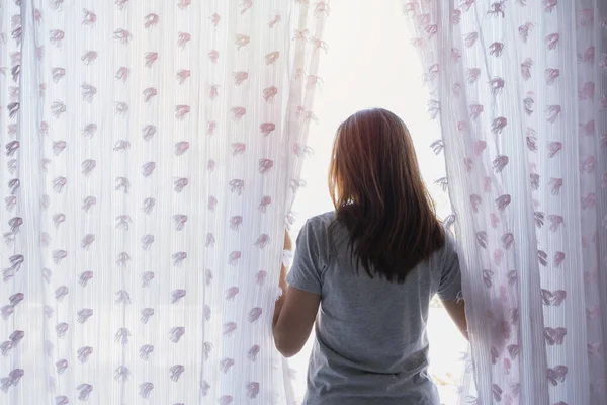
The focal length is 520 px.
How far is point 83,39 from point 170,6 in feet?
0.78

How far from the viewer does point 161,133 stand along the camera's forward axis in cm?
130

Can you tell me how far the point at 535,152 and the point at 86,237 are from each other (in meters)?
1.13

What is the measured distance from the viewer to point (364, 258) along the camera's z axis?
3.59 feet

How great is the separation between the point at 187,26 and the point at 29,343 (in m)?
0.89

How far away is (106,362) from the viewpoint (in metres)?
1.32

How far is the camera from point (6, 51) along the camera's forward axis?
1.34 m

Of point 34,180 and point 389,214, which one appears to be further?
point 34,180

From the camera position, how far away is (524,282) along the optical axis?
1246 millimetres

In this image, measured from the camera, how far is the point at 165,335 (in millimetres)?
1302

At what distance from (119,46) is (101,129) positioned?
0.70 feet

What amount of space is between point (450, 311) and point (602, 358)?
382 mm

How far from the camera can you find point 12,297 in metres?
1.32

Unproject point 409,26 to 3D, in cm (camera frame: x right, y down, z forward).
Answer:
(26, -44, 130)

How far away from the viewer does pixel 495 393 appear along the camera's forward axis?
4.08 feet

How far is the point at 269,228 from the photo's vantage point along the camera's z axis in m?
1.28

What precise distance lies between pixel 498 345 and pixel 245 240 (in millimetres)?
655

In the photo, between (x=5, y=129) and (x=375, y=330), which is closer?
(x=375, y=330)

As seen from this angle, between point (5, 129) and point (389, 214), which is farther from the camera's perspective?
point (5, 129)

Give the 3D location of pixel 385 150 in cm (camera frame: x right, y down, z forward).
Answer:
(18, -11, 115)

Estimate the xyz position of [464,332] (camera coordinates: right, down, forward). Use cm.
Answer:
(40, 32, 129)
